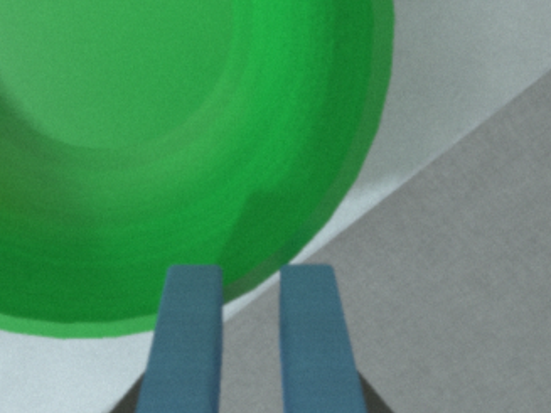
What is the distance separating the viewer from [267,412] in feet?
4.194

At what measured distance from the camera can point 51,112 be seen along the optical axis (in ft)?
0.445

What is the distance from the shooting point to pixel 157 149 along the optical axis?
0.138 m

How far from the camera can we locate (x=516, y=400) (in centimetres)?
129.9

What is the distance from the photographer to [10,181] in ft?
0.436
